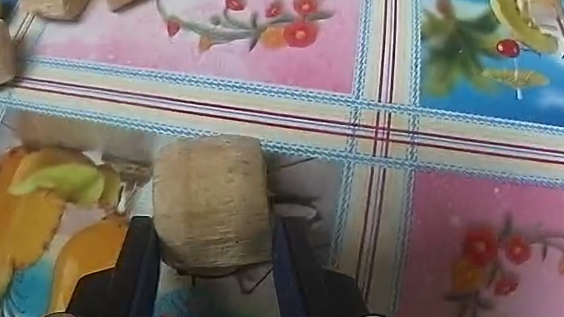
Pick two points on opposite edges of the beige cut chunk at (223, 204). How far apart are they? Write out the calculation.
Actual size ~ 2.8 cm
Endpoints: (153, 211), (269, 201)
Size in the image = sqrt((269 - 153)**2 + (211 - 201)**2) = 116 px
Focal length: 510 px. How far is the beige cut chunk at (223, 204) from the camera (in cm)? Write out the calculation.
Distance = focal length * actual size / size in the image = 510 * 2.8 / 116 = 12.3 cm
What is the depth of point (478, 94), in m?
0.150
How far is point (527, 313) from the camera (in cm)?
11.1
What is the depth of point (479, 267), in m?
0.122
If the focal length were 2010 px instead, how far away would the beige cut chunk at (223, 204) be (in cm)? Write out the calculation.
Distance = focal length * actual size / size in the image = 2010 * 2.8 / 116 = 48.5 cm
